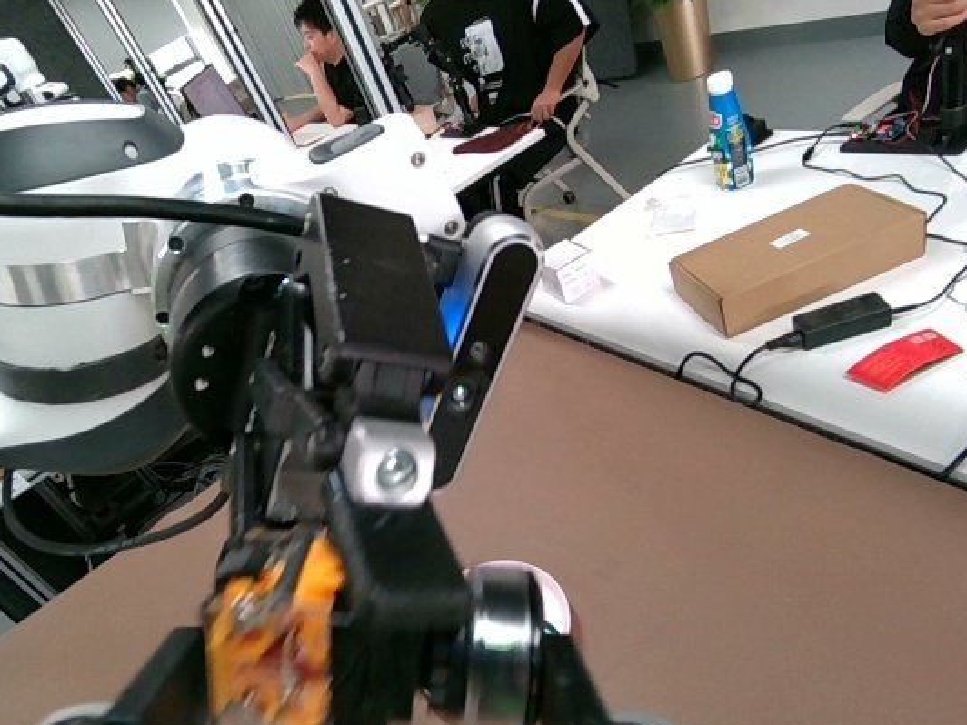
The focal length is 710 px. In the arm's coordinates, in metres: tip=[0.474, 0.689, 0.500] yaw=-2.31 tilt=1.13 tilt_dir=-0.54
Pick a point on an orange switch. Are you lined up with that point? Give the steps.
Orange switch: at (277, 636)
Spot straight below the gripper: (378, 660)
Gap right in the image: about -0.005 m
Gap up in the image: about -0.015 m (measured in the arm's xy plane; from this camera angle, the point appears above the landing spot)
Image right, in the arm's axes = (cos(yaw), sin(yaw)) = (cos(-2.31), sin(-2.31)) = (-0.674, -0.739)
Image up, in the arm's axes = (-sin(yaw), cos(yaw)) = (0.739, -0.674)
Move = gap right * image right + gap up * image up = -0.005 * (-0.674, -0.739) + (-0.015) * (0.739, -0.674) = (-0.008, 0.014) m
New position = tip + move = (0.474, 0.689) + (-0.008, 0.014) = (0.466, 0.703) m
Distance to move = sqrt((-0.008)^2 + 0.014^2) = 0.016 m
Lined up (within 0.02 m)? 0.016 < 0.02, so yes
